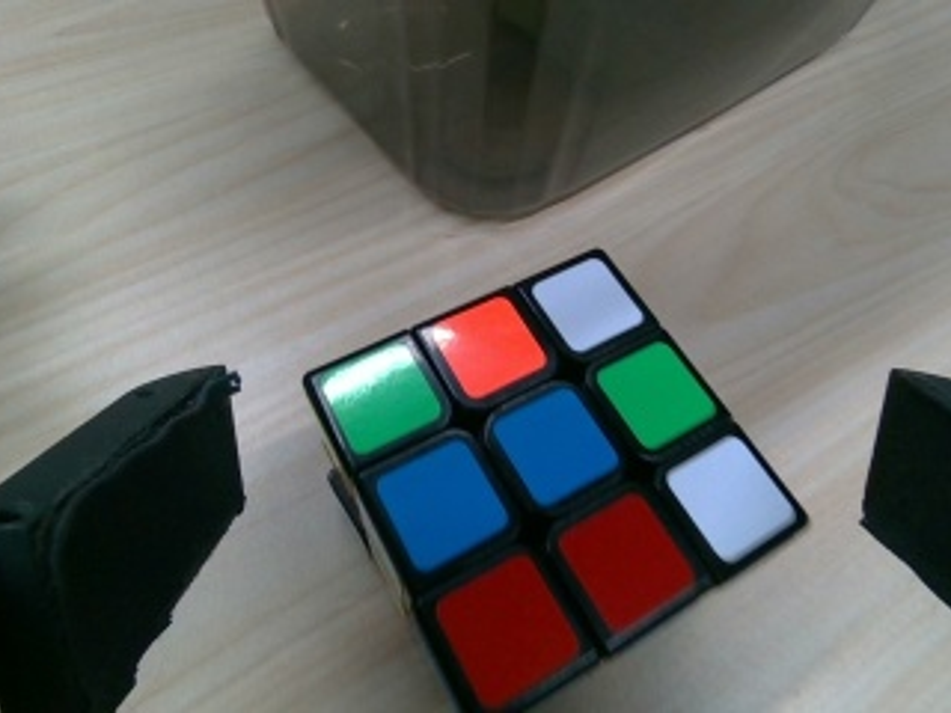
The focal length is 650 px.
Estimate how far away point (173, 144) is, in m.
0.192
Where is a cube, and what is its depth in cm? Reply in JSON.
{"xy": [557, 482], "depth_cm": 9.3}
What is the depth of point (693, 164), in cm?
20.7
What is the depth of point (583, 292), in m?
0.109
